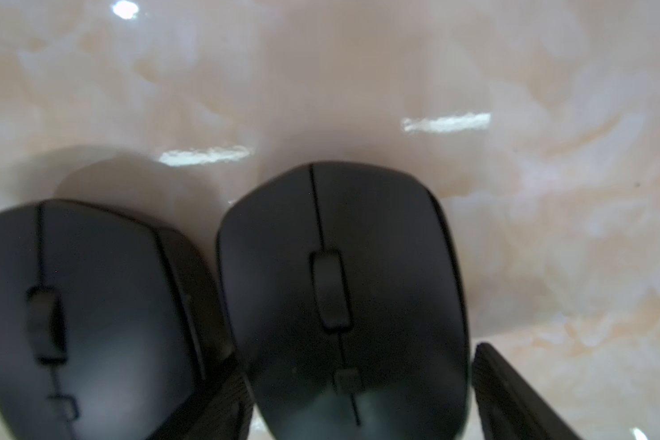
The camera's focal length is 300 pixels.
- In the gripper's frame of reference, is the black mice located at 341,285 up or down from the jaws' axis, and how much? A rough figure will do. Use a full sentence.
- To bring the jaws onto the black mice located at 341,285 vertically in the wrist view, the gripper should travel 4 cm up.
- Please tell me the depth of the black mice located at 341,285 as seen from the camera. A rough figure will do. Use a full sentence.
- The camera depth at the black mice located at 341,285 is 6 cm.
